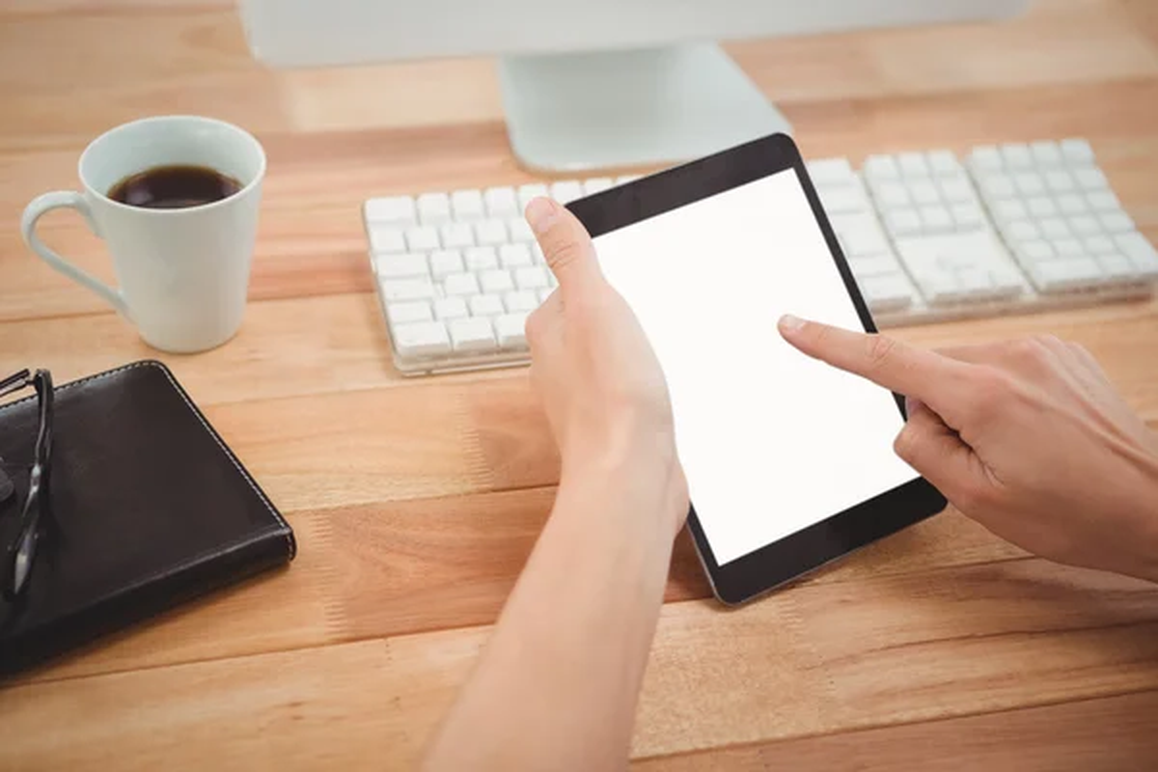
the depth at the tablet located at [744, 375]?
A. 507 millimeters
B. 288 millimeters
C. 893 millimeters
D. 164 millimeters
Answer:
C
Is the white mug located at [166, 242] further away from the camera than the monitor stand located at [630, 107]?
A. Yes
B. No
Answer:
B
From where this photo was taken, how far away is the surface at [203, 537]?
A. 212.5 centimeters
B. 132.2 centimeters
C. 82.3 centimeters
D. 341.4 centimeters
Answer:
C
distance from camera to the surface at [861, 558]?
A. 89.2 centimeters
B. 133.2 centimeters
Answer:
A
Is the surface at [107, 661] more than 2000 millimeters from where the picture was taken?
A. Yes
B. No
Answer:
B
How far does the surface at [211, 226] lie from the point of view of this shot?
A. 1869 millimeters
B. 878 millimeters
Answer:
B
